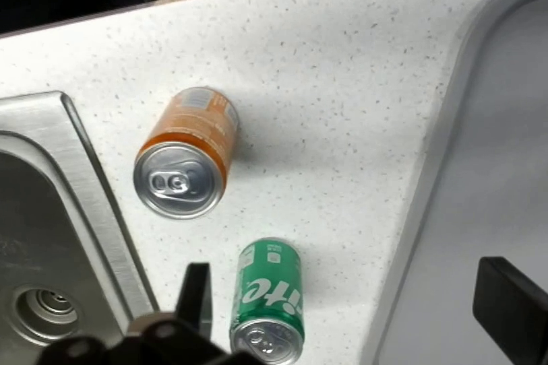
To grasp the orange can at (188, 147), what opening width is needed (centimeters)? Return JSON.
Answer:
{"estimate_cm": 5.2}
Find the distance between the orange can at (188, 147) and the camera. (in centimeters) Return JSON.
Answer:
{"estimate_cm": 28.4}
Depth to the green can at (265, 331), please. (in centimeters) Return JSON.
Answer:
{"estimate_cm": 35.5}
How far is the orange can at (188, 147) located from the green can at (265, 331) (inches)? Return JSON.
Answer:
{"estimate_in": 5.8}
